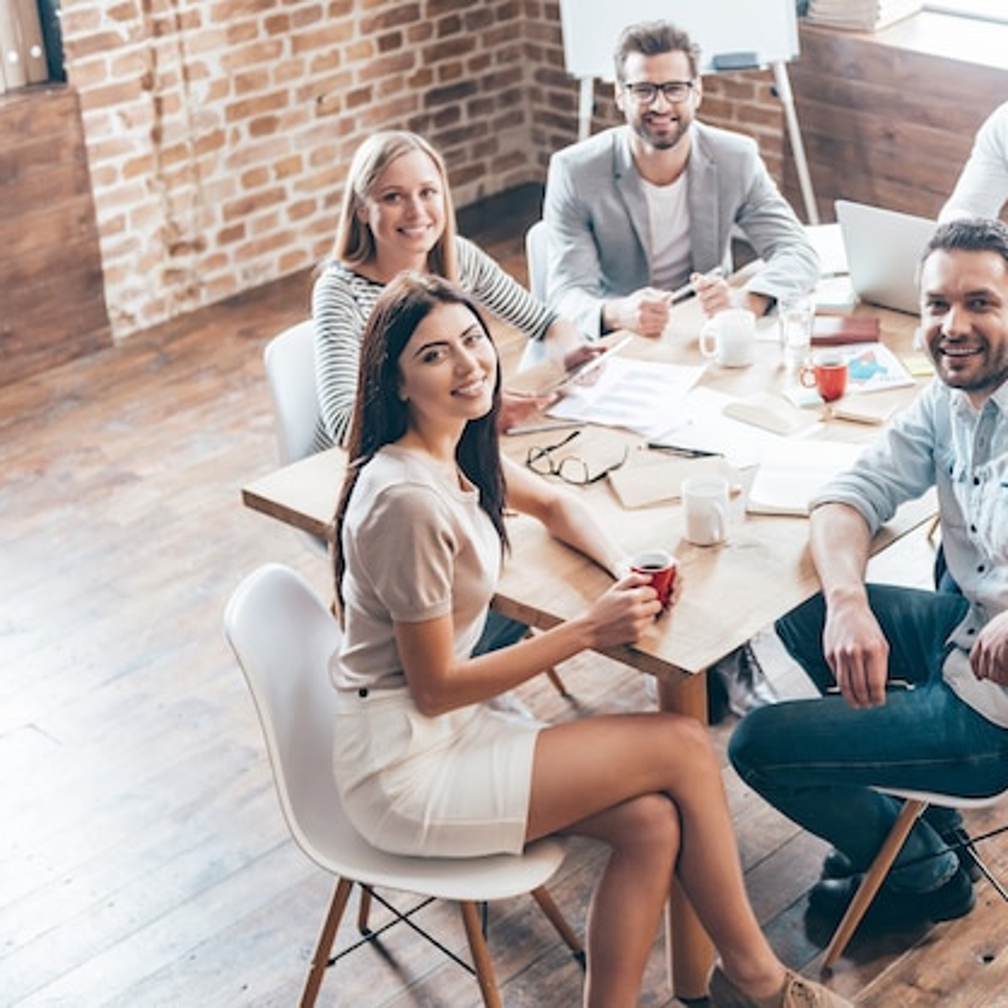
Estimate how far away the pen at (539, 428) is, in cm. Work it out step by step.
Edges: (504, 432), (583, 423)
Physical span parallel to the image plane ≈ 14.4 cm
Span in the image = √((583 - 504)² + (432 - 423)²) = 80 px
Focal length ≈ 1900 px
Depth = focal length · physical span / span in the image = 1900 · 14.4 / 80 = 342.0 cm
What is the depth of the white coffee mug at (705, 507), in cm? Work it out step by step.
Edges: (705, 475), (705, 547)
Physical span parallel to the image plane ≈ 11.5 cm
Span in the image = 547 - 475 = 72 px
Depth = focal length · physical span / span in the image = 1900 · 11.5 / 72 = 303.5 cm
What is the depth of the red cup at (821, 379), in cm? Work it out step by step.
Edges: (826, 354), (826, 404)
Physical span parallel to the image plane ≈ 9.2 cm
Span in the image = 404 - 354 = 50 px
Depth = focal length · physical span / span in the image = 1900 · 9.2 / 50 = 349.6 cm
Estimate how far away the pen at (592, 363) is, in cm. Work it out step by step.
Edges: (558, 391), (627, 335)
Physical span parallel to the image plane ≈ 17.1 cm
Span in the image = √((627 - 558)² + (391 - 335)²) = 89 px
Depth = focal length · physical span / span in the image = 1900 · 17.1 / 89 = 365.1 cm
